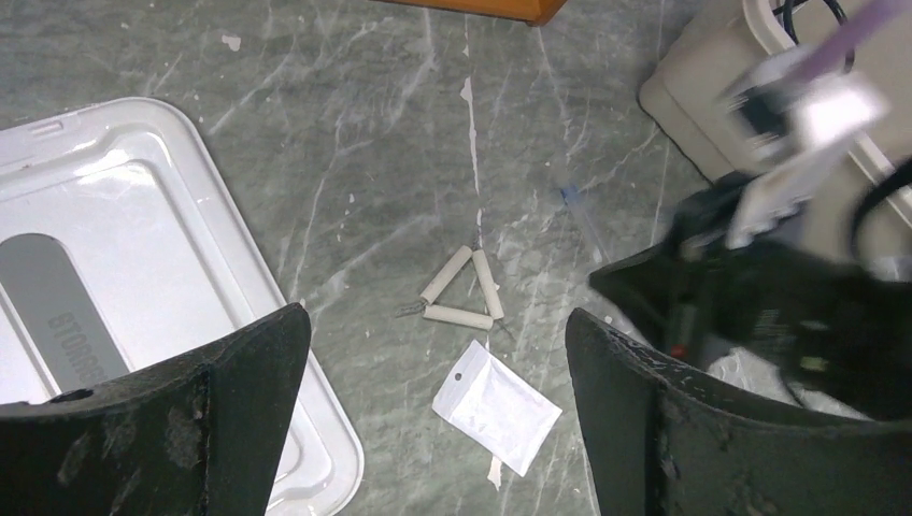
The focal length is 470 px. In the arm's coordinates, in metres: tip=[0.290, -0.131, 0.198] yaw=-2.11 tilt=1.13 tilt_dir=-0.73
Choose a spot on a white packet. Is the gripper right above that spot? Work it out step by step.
White packet: at (488, 403)
Going straight down, the gripper lands at: (344, 335)
Gap right in the picture ≈ 0.109 m
Gap up in the picture ≈ -0.046 m
Picture right, in the arm's axes = (cos(yaw), sin(yaw)) = (cos(-2.11), sin(-2.11)) = (-0.513, -0.858)
Picture up, in the arm's axes = (-sin(yaw), cos(yaw)) = (0.858, -0.513)
Move = gap right × picture right + gap up × picture up = 0.109 × (-0.513, -0.858) + (-0.046) × (0.858, -0.513) = (-0.095, -0.070) m
New position = tip + move = (0.290, -0.131) + (-0.095, -0.070) = (0.195, -0.201) m
Length of the move = √((-0.095)² + (-0.070)²) = 0.118 m
Lined up (within 0.02 m)? 0.118 ≥ 0.02, so no
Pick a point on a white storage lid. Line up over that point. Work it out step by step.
White storage lid: at (131, 253)
Going straight down, the gripper lands at: (344, 335)
Gap right in the picture ≈ -0.130 m
Gap up in the picture ≈ 0.044 m
Picture right, in the arm's axes = (cos(yaw), sin(yaw)) = (cos(-2.11), sin(-2.11)) = (-0.513, -0.858)
Picture up, in the arm's axes = (-sin(yaw), cos(yaw)) = (0.858, -0.513)
Move = gap right × picture right + gap up × picture up = -0.130 × (-0.513, -0.858) + 0.044 × (0.858, -0.513) = (0.104, 0.089) m
New position = tip + move = (0.290, -0.131) + (0.104, 0.089) = (0.394, -0.042) m
Length of the move = √(0.104² + 0.089²) = 0.137 m
Lined up before the move (within 0.02 m)? 0.137 ≥ 0.02, so no
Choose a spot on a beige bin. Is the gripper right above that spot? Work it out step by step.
Beige bin: at (732, 34)
Going straight down, the gripper lands at: (344, 335)
Gap right in the picture ≈ 0.244 m
Gap up in the picture ≈ 0.219 m
Picture right, in the arm's axes = (cos(yaw), sin(yaw)) = (cos(-2.11), sin(-2.11)) = (-0.513, -0.858)
Picture up, in the arm's axes = (-sin(yaw), cos(yaw)) = (0.858, -0.513)
Move = gap right × picture right + gap up × picture up = 0.244 × (-0.513, -0.858) + 0.219 × (0.858, -0.513) = (0.063, -0.322) m
New position = tip + move = (0.290, -0.131) + (0.063, -0.322) = (0.353, -0.453) m
Length of the move = √(0.063² + (-0.322)²) = 0.328 m
Lined up (within 0.02 m)? 0.328 ≥ 0.02, so no
